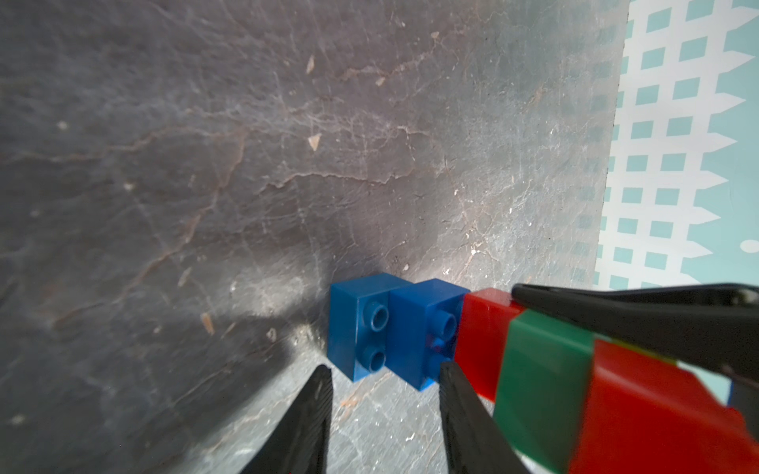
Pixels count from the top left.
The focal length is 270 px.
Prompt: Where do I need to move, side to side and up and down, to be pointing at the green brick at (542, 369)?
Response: Slide 1.8 inches to the right and 0.8 inches up.

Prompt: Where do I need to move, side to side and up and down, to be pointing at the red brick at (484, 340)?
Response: Slide 1.4 inches to the right and 0.5 inches up.

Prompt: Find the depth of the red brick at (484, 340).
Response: The depth is 3.7 inches.

